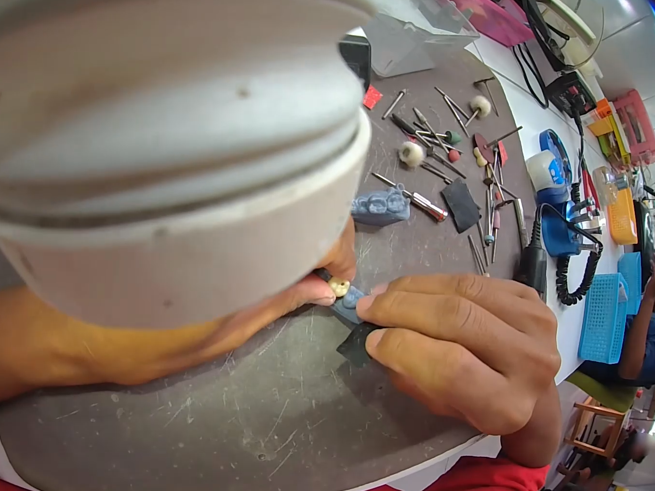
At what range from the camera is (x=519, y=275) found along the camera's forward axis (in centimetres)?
22.3

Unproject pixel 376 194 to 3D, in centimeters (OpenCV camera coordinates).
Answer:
(2.8, -2.8, 16.1)

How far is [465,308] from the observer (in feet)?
0.336

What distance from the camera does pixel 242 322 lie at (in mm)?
112

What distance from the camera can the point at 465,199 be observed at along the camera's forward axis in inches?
8.37

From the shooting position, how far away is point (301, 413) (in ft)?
0.498

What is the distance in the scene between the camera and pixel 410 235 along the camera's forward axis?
0.628ft

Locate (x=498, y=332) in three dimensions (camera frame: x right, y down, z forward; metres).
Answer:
(0.068, 0.031, 0.098)

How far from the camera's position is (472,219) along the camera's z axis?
0.698 ft

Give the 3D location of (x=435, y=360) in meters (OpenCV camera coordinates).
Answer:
(0.038, 0.038, 0.092)

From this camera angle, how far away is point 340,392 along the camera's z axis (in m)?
0.162

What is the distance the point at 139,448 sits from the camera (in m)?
0.114
